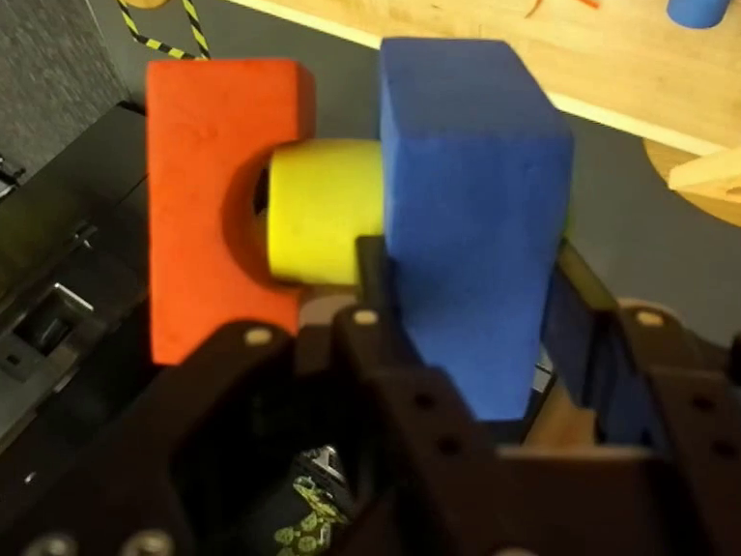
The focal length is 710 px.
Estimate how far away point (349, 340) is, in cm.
11.8
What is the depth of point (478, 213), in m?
0.147
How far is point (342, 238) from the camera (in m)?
0.166
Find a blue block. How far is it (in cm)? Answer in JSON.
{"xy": [477, 141], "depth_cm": 14.1}
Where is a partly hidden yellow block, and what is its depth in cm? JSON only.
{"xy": [327, 187], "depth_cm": 16.7}
